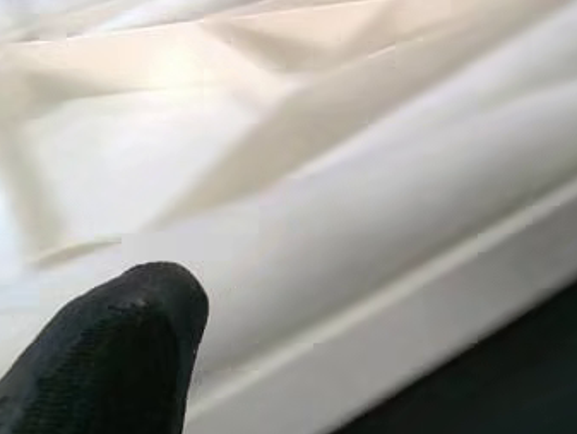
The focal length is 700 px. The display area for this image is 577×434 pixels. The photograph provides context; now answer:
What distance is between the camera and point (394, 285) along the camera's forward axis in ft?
0.648

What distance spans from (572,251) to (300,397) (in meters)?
0.100

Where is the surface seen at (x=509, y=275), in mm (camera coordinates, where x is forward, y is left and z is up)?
(210, -69, -18)

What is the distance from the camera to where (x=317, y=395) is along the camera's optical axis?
196 millimetres

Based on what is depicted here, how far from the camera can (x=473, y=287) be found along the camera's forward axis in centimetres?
20.6

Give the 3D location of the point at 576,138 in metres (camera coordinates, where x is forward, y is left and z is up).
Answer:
(0.206, -0.089, 0.024)

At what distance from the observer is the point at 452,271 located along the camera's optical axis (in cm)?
20.0

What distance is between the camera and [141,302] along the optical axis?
0.087m

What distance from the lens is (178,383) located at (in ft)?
0.295

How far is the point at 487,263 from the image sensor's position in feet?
0.670

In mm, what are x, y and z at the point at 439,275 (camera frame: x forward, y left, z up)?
(198, -44, -17)

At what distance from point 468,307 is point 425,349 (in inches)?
0.72

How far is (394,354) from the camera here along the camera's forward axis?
8.00 inches

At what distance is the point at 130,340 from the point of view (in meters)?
0.082
